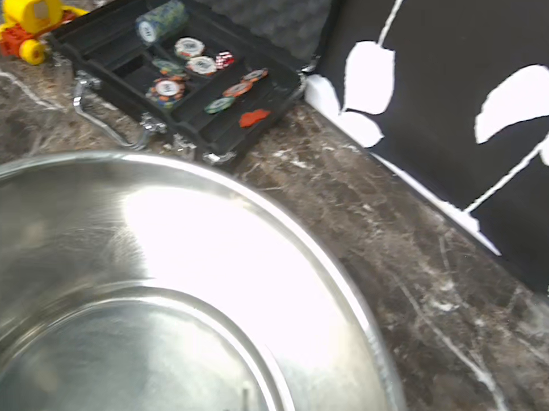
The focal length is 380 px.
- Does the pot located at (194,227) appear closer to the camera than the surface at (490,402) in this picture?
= yes
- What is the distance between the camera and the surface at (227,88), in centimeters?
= 51.8
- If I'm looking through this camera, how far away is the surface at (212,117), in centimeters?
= 47.3
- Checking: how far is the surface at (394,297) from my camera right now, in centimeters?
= 40.9
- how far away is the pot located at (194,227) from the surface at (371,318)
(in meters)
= 0.121
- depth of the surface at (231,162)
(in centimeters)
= 44.6
